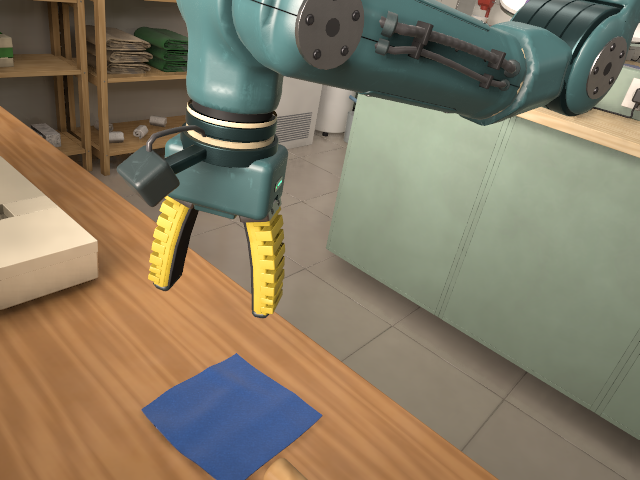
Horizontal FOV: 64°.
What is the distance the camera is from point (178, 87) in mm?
3095

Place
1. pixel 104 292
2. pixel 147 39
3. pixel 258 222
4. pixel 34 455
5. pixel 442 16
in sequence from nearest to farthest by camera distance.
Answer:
pixel 442 16 < pixel 258 222 < pixel 34 455 < pixel 104 292 < pixel 147 39

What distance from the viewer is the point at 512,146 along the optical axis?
4.924ft

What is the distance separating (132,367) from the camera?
51.7 centimetres

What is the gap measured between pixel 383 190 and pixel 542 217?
0.562 meters

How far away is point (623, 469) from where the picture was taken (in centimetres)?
150.1

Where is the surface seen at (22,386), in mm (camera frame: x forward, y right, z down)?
(474, -277, 136)

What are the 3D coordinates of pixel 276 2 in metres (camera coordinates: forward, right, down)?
(0.261, -0.022, -0.121)

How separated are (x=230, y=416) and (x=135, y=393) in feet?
0.310

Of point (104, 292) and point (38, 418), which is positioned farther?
point (104, 292)

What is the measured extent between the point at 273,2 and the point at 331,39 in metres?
0.035

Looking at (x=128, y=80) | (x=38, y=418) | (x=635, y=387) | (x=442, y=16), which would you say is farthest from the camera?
(x=128, y=80)

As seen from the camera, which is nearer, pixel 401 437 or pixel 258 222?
pixel 258 222

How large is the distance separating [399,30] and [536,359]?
1.579 meters

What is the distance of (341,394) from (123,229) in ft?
1.337

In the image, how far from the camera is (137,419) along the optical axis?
465 millimetres

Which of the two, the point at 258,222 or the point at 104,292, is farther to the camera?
the point at 104,292

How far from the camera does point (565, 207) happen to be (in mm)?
1448

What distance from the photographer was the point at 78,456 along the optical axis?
0.424 m

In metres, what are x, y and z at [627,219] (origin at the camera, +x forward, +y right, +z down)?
(1.352, 0.815, -0.054)

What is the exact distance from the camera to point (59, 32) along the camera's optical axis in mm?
2407

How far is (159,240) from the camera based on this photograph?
0.412 meters

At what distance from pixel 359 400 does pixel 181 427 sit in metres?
0.181
